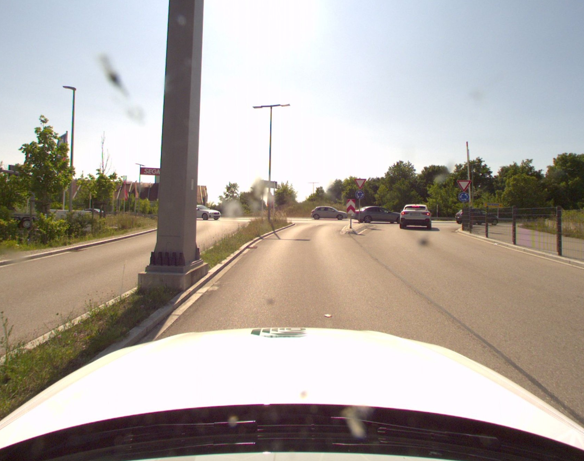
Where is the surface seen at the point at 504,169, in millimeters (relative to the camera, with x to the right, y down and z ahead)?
(44463, -12951, 72597)

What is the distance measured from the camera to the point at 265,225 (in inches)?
742

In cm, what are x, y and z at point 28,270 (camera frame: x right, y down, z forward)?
(-579, 86, 714)

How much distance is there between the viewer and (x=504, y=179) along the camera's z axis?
233 ft

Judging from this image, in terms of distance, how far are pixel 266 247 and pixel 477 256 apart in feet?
20.5

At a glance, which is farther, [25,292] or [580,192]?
[580,192]

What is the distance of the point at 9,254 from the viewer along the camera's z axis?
29.0ft

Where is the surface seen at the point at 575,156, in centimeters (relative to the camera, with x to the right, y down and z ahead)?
(5286, -1392, 6514)

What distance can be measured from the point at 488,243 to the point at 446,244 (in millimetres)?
1699

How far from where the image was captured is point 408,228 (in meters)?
21.7

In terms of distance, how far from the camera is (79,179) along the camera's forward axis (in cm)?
1769

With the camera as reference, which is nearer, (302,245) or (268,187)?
(302,245)

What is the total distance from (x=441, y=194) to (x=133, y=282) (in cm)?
6443

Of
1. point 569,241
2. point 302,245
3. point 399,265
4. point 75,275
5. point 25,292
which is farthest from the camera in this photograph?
point 569,241

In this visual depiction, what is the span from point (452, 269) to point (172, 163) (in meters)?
6.34

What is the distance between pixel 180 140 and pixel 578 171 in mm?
83523

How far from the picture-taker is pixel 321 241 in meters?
13.6

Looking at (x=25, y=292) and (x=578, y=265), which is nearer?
(x=25, y=292)

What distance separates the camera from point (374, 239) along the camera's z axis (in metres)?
14.1

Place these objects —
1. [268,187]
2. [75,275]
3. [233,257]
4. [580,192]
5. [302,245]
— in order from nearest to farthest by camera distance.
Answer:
[75,275], [233,257], [302,245], [268,187], [580,192]

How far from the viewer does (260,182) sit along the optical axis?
23.2m

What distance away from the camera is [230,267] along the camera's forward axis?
799 cm

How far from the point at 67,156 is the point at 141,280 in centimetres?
1196
